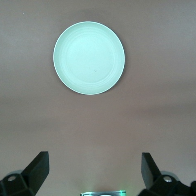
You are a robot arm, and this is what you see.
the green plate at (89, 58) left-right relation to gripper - left
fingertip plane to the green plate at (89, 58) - 37cm
